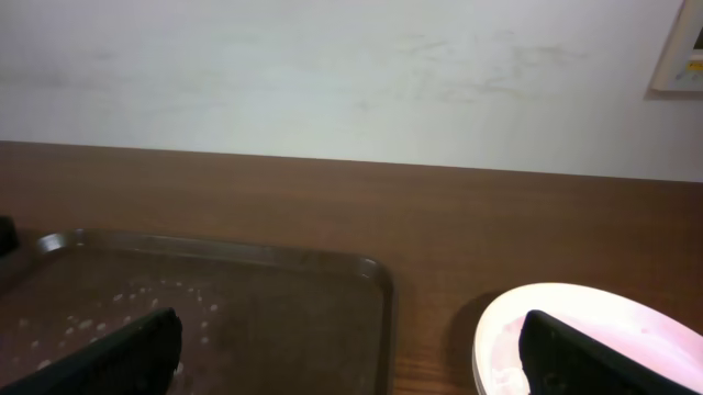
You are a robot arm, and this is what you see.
[request] i need the depth for the pale framed panel at <684, 49>
Measure in inches.
[reply] 19.0 inches
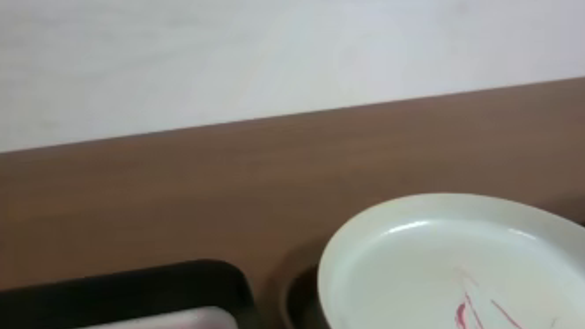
[request] i need the depth for the point at <111, 6>
Measure in inches.
[reply] 21.7 inches
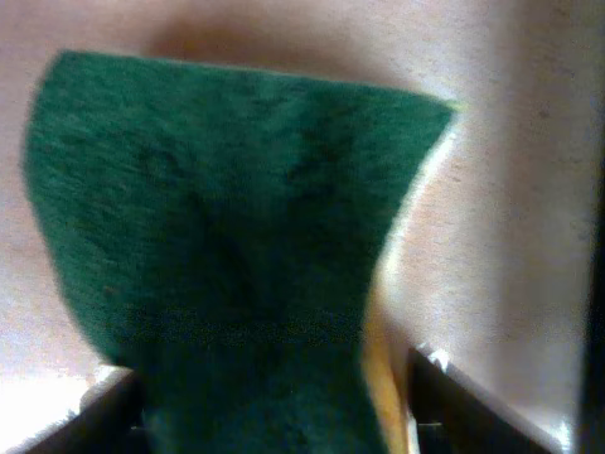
[request] i need the depth for the green-and-yellow sponge at <213, 215>
Measure in inches.
[reply] 3.4 inches
